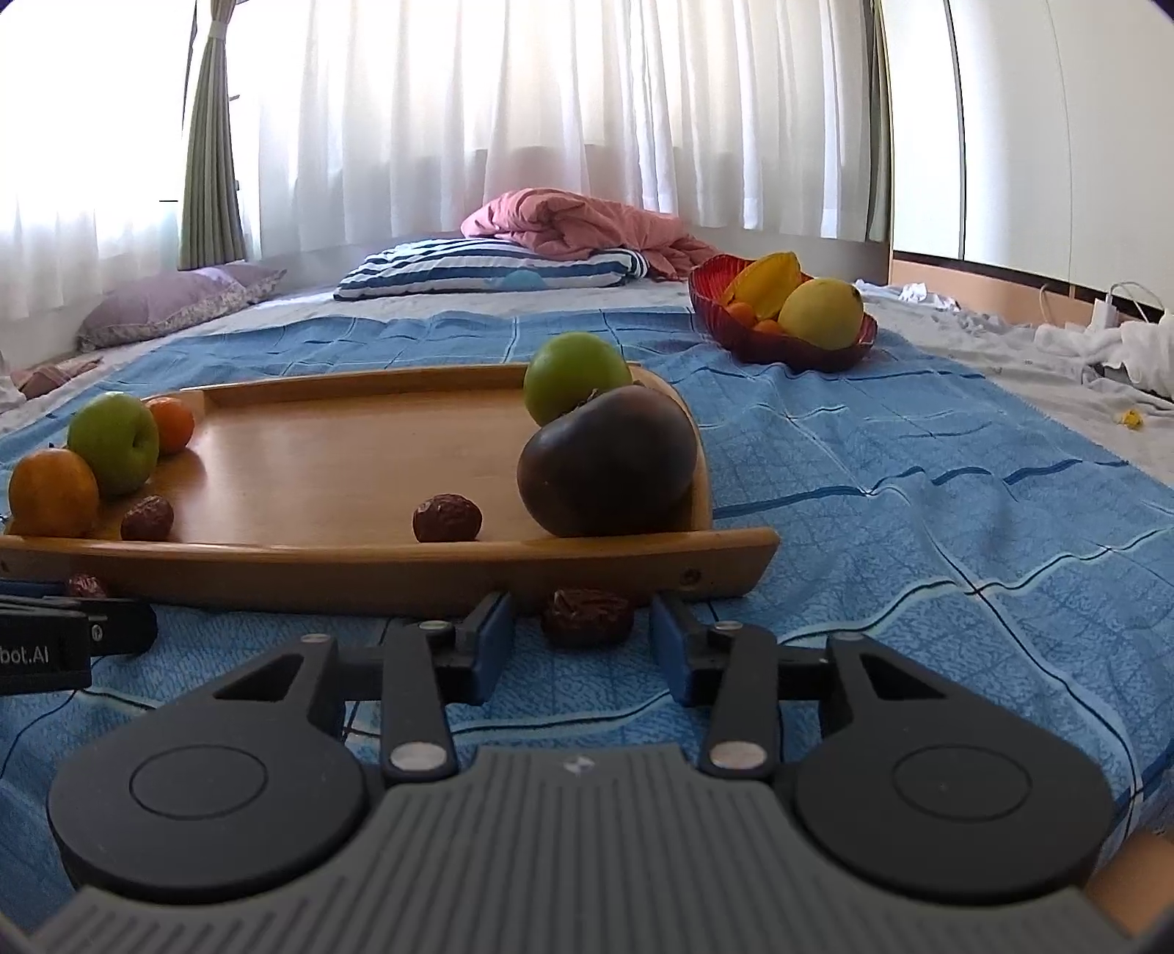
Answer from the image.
If a pan meant to centre the wooden tray at pixel (299, 481) went the wrong way, which edge of the view would the wooden tray at pixel (299, 481) drift toward, left or right?
A) left
B) right
Answer: A
Would the purple pillow at pixel (144, 310) be cut away before the middle if you cropped the photo bit by bit from its left side?
A) yes
B) no
Answer: A
